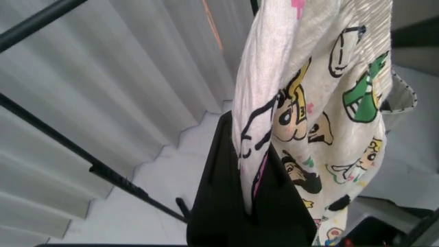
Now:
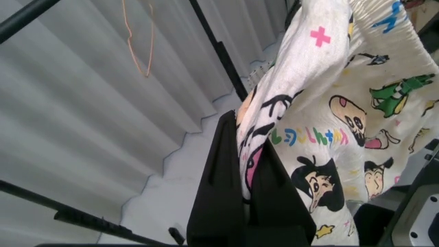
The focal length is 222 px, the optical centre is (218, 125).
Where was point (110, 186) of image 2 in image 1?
[128, 148]
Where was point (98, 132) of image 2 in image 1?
[126, 95]
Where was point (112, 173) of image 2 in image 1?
[132, 136]
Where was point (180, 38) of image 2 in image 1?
[220, 17]
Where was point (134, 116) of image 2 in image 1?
[162, 87]
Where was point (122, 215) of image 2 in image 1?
[134, 176]
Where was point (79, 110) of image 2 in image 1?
[113, 72]
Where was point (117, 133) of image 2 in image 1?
[143, 100]
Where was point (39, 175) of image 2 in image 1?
[68, 125]
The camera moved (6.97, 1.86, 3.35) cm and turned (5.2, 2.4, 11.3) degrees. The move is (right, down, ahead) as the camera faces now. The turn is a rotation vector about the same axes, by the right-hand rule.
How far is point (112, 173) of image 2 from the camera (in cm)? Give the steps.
In image 1: (132, 136)
Lens distortion: small
Without the rotation = (132, 136) rotated by (-5.2, -2.4, -11.3) degrees = (126, 175)
Disparity in x = 126 - 112 = 14 px
Pixels from centre = 126 - 218 = -92 px
Depth = (focal length * move right - pixels from centre * move ahead) / disparity = (222 * 6.97 - (-92) * 3.35) / 14 = (1547.34 - (-308.2)) / 14 = 1855.54 / 14 = 132.5 cm
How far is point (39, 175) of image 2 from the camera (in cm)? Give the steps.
In image 1: (68, 125)
Lens distortion: small
Without the rotation = (68, 125) rotated by (-5.2, -2.4, -11.3) degrees = (58, 177)
Disparity in x = 58 - 39 = 19 px
Pixels from centre = 58 - 218 = -160 px
Depth = (focal length * move right - pixels from centre * move ahead) / disparity = (222 * 6.97 - (-160) * 3.35) / 19 = (1547.34 - (-536)) / 19 = 2083.34 / 19 = 109.6 cm
